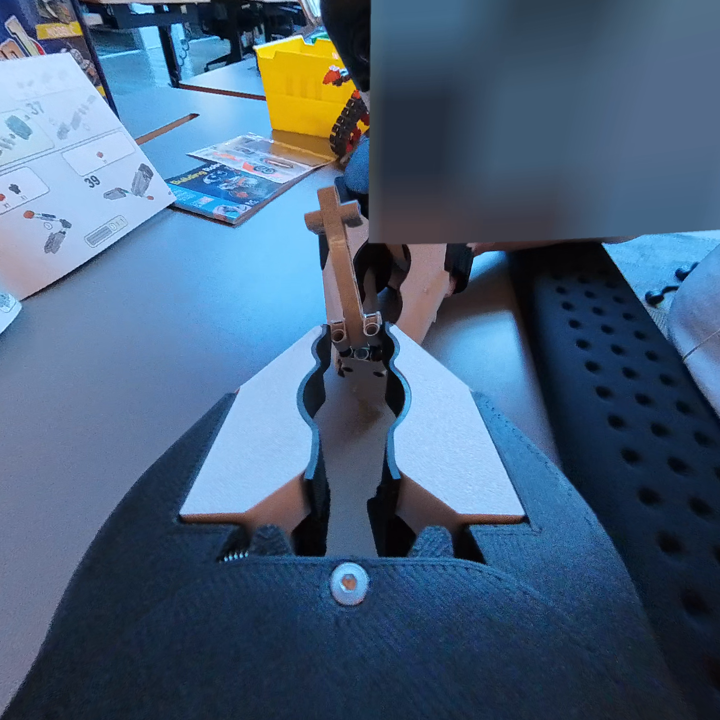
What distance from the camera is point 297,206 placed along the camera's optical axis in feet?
1.24

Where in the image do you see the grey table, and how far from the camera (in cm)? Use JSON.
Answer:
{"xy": [161, 348], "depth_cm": 22.2}

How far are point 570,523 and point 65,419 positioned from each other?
0.24 m

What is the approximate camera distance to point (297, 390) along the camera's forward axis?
0.313 ft

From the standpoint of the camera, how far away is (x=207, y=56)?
3.77 meters

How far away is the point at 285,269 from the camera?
29.5 centimetres

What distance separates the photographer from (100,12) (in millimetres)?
1706

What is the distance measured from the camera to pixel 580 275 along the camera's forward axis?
11.36 inches

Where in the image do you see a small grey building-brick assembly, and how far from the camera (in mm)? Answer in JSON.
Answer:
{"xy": [359, 354], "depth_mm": 157}

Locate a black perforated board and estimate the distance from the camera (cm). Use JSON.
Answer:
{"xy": [642, 390], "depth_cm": 20.5}

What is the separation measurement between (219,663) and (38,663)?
28mm

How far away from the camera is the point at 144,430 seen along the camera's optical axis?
18.2 centimetres

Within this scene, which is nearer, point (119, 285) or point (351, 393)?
point (351, 393)

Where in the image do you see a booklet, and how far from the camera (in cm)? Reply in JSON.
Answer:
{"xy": [232, 189], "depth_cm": 38.5}

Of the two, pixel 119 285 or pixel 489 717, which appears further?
pixel 119 285

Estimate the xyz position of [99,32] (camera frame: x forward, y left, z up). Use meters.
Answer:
(4.012, 3.253, 4.096)

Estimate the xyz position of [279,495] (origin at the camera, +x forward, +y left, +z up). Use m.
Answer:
(0.068, 0.017, -0.028)

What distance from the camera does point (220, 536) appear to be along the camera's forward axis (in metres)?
0.06

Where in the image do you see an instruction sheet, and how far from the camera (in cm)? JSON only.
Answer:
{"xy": [56, 160], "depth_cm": 25.3}

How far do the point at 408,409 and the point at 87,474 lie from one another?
175mm

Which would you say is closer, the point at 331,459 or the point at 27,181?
the point at 331,459

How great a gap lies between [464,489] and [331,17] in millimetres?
191

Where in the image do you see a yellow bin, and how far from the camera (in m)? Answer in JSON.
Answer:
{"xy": [303, 88], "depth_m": 0.499}
